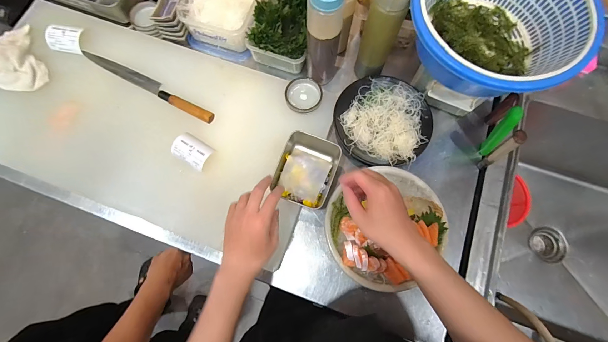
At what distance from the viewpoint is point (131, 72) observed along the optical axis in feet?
2.042

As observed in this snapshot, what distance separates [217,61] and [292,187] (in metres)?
0.349

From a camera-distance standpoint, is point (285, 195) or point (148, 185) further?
point (148, 185)

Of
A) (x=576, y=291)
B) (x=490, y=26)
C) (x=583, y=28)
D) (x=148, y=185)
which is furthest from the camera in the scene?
(x=576, y=291)

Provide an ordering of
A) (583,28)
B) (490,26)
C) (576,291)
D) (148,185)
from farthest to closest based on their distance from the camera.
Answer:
(576,291), (148,185), (490,26), (583,28)

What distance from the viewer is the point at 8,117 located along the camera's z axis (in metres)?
0.580

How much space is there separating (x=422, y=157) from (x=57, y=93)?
0.826 meters

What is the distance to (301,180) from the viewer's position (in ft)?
1.750

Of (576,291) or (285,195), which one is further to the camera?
(576,291)

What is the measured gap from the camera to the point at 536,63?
1.597 ft

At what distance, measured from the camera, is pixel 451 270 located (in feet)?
1.139

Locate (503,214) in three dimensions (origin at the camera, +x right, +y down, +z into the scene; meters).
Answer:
(0.420, 0.091, 0.576)

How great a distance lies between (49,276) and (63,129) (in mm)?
1148

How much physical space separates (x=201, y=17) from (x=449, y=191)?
2.207 ft

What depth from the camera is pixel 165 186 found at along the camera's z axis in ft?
1.927

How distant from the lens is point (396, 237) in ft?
1.162

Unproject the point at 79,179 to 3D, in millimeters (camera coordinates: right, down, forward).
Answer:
(-467, 17, 569)

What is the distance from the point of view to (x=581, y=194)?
86.9 centimetres

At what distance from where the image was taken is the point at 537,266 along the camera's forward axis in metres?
0.817

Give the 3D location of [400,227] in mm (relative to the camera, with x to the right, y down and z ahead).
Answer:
(126, 73, 356)

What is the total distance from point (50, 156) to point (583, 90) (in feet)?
3.968

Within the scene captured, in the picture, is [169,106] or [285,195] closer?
[285,195]

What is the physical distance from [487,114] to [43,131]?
3.229 feet
